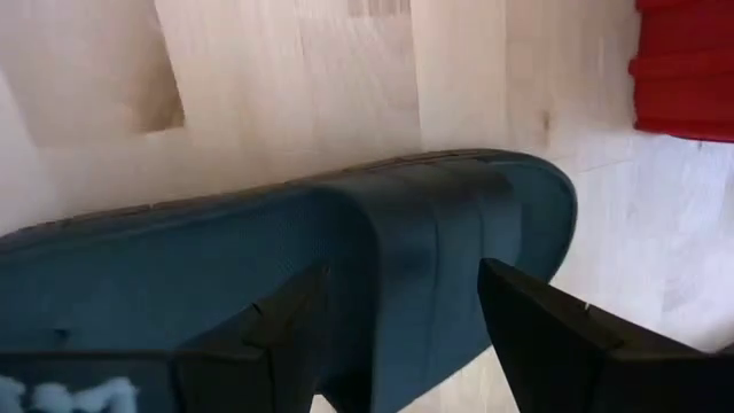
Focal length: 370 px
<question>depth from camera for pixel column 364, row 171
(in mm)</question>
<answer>161 mm.</answer>
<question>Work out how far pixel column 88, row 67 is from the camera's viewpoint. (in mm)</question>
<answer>125 mm.</answer>
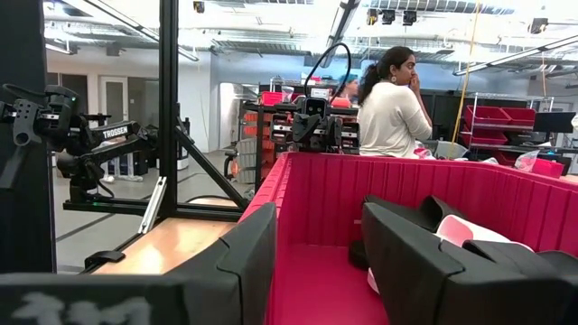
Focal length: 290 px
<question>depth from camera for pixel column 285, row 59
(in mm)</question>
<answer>5315 mm.</answer>
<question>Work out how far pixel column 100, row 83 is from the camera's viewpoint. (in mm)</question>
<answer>5108 mm.</answer>
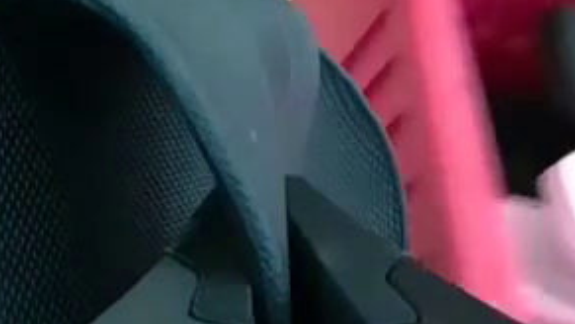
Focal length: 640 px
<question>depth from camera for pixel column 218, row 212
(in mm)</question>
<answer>86 mm.</answer>
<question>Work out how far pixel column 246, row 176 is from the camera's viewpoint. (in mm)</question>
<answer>80 mm.</answer>
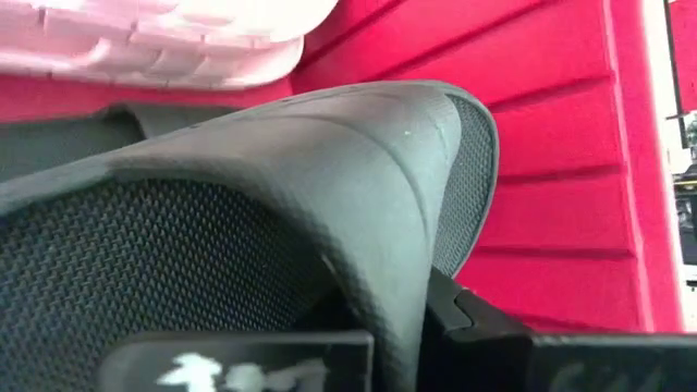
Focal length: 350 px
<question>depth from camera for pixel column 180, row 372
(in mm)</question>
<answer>35 mm.</answer>
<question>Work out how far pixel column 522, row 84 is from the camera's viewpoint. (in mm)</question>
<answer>135 mm.</answer>
